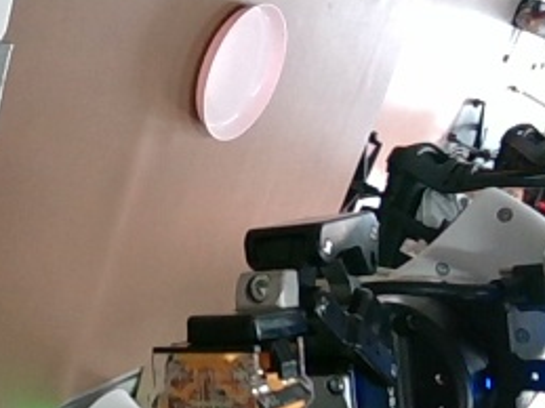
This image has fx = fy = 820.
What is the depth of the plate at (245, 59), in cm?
105.4
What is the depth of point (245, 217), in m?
1.304
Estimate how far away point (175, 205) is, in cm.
110.3
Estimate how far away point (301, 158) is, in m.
1.394
